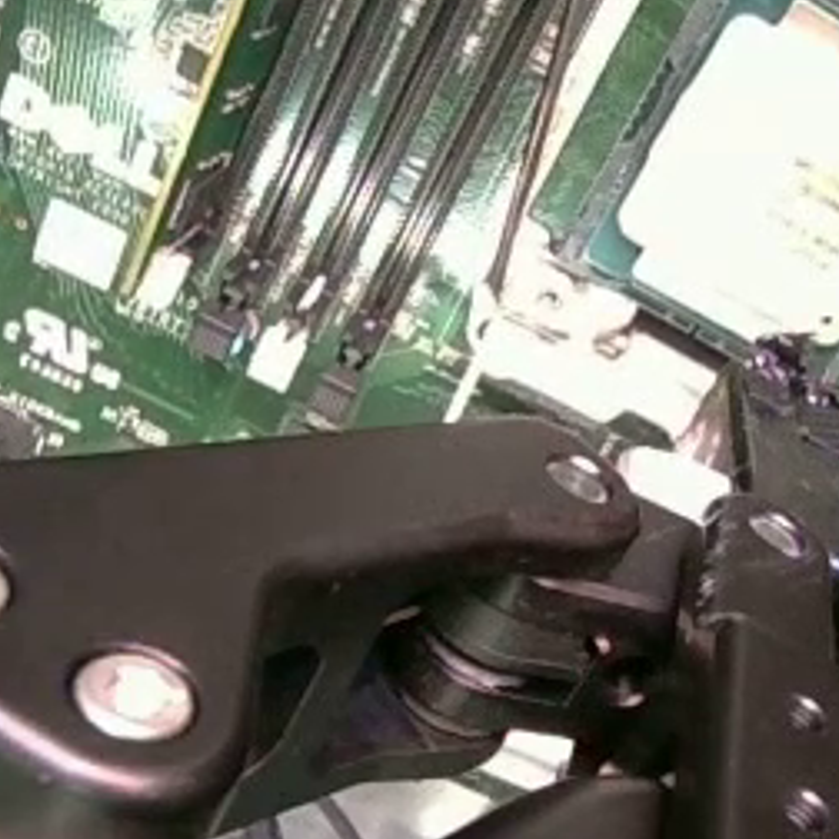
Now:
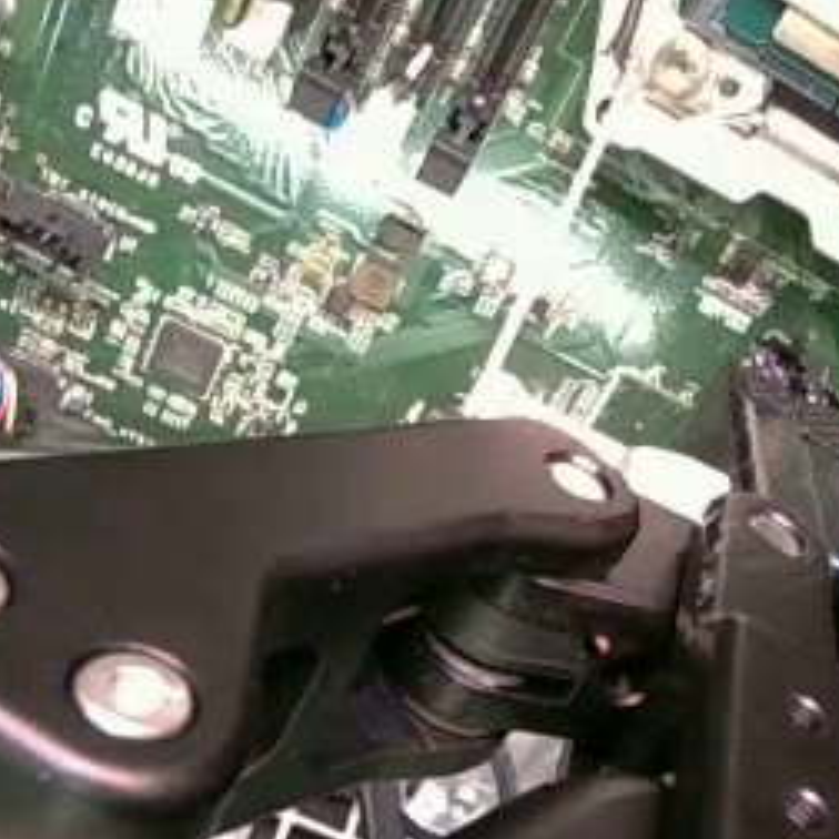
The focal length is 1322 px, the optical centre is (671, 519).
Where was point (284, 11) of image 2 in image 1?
[183, 263]
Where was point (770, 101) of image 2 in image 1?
[634, 326]
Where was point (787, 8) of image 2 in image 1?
[642, 251]
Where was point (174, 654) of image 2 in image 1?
on the gripper
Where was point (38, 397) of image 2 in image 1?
out of view
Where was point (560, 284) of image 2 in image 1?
hidden
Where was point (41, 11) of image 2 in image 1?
out of view
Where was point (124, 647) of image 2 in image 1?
on the gripper
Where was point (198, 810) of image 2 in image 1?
on the gripper
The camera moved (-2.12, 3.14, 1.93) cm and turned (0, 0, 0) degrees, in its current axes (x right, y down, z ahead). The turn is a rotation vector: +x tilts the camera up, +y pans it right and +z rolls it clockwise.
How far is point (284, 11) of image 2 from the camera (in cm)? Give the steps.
Match in image 1: (183, 263)
Lens distortion: small
Corrected for the turn = (183, 263) rotated by (0, 0, 0) degrees = (183, 263)
Shift in y = 263 - 11 = 252 px
Pixels from centre = 263 - 519 = -256 px
Depth = (focal length · move down - pixels from centre · move ahead) / shift = (1322 · 3.14 - (-256) · 1.93) / 252 = (4151.08 - (-494.08)) / 252 = 4645.16 / 252 = 18.4 cm
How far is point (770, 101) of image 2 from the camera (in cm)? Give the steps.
Match in image 1: (634, 326)
Lens distortion: small
Corrected for the turn = (634, 326) rotated by (0, 0, 0) degrees = (634, 326)
Shift in y = 326 - 101 = 225 px
Pixels from centre = 326 - 519 = -193 px
Depth = (focal length · move down - pixels from centre · move ahead) / shift = (1322 · 3.14 - (-193) · 1.93) / 225 = (4151.08 - (-372.49)) / 225 = 4523.57 / 225 = 20.1 cm
